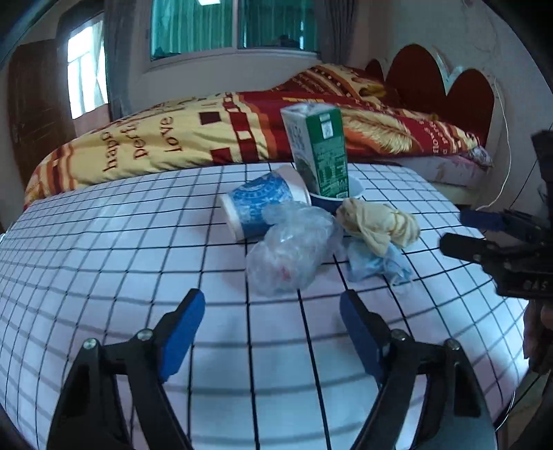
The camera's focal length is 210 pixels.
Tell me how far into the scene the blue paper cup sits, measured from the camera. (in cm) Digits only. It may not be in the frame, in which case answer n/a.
20.4
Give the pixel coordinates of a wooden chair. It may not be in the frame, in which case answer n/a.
n/a
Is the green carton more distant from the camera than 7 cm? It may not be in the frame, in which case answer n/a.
yes
